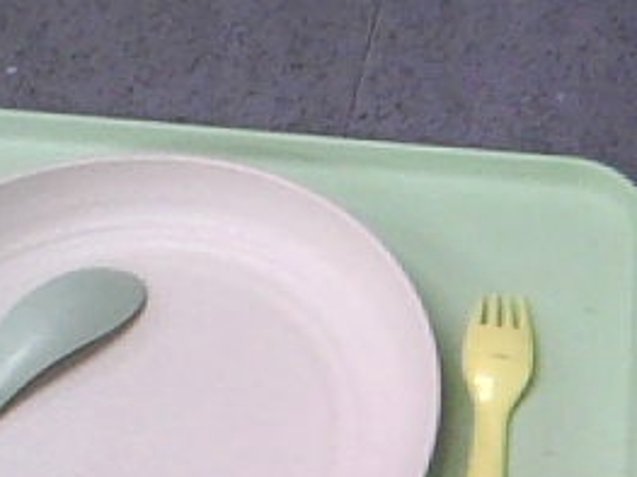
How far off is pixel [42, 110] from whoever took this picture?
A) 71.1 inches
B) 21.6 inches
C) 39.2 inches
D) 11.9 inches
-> B
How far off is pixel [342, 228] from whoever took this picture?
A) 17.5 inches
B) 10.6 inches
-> A
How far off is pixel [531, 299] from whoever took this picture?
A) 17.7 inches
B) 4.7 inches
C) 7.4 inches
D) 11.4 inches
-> A
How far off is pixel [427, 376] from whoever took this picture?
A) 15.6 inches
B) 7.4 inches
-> A
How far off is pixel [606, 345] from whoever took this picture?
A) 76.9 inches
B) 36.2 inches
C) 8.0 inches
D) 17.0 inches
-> D
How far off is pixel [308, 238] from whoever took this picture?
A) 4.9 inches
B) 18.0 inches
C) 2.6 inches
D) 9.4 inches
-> B
